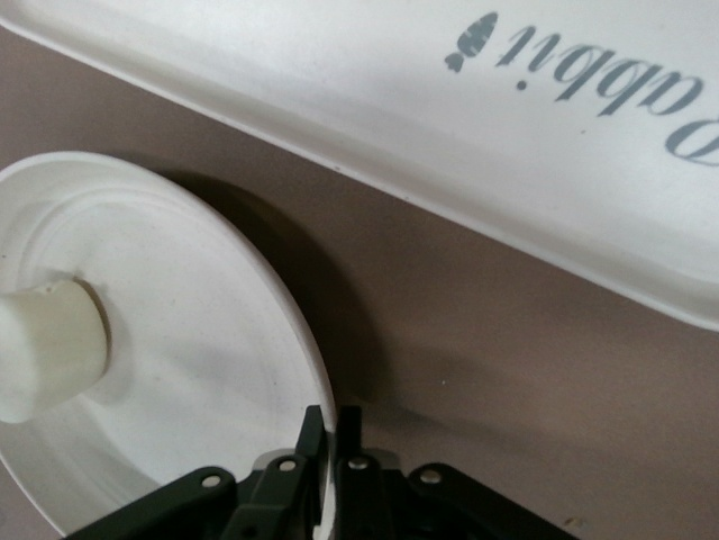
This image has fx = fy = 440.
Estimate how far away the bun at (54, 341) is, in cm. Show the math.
True size ≈ 5.2 cm
Edge pixels: (54, 282), (54, 405)
Size in the image = 405 - 282 = 123 px
Distance from the camera = focal length × true size / size in the image = 440 × 5.2 / 123 = 18.6 cm
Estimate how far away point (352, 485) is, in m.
0.11
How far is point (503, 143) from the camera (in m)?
0.12
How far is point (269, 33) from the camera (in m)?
0.14
